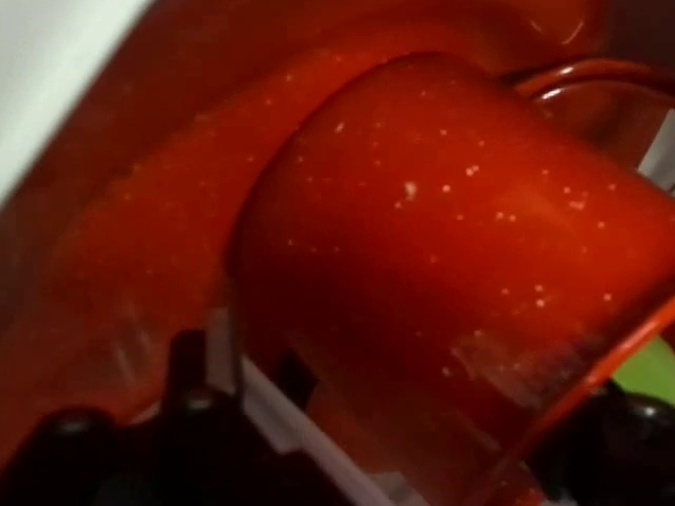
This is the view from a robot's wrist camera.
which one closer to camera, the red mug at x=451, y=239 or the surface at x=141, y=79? The surface at x=141, y=79 is closer to the camera.
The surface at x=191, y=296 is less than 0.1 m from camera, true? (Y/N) N
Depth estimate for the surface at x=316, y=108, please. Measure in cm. The camera is 16.4 cm from the surface at x=316, y=108.
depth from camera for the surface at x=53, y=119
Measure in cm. 8.5 cm.
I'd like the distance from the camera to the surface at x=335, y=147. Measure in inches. About 6.4 in from the camera.
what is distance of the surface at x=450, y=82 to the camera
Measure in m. 0.167 m.
